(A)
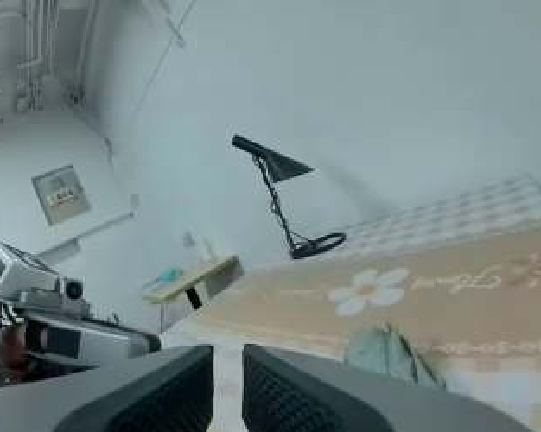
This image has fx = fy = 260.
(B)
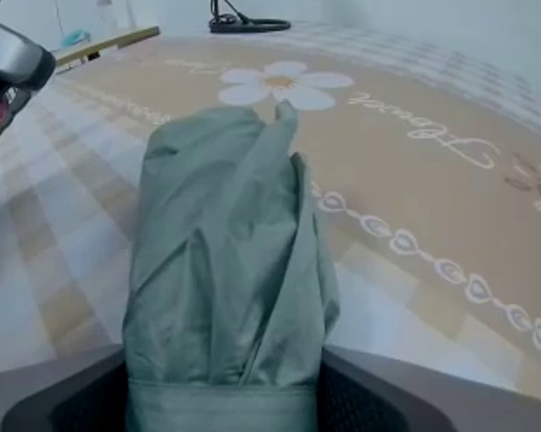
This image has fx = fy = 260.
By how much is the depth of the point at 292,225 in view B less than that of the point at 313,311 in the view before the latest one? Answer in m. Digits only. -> 0.465
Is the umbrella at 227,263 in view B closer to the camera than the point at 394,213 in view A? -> Yep.
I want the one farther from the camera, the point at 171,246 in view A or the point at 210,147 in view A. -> point at 171,246 in view A
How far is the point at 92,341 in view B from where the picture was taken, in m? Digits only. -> 0.108
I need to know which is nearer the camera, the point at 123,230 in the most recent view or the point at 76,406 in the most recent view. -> point at 76,406 in the most recent view
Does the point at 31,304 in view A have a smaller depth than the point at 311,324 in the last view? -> Nope.
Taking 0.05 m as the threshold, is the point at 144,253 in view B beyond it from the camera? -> Yep.
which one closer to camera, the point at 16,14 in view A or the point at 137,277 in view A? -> point at 16,14 in view A
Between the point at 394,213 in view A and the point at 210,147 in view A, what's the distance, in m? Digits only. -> 1.040
